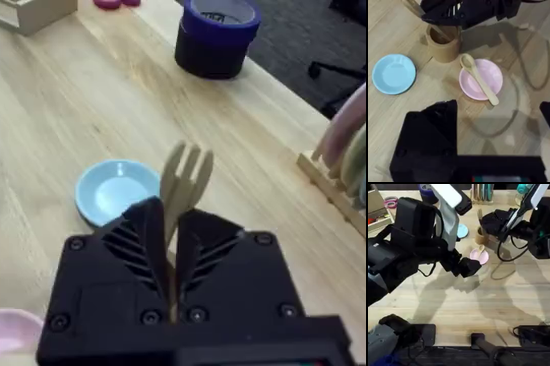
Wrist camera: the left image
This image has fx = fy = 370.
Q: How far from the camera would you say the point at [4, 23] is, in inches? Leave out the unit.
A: 18.7
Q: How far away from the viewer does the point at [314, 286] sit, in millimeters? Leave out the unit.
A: 306
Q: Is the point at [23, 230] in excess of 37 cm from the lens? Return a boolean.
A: false
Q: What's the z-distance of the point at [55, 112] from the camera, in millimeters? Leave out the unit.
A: 390
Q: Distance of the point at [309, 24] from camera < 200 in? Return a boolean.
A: true
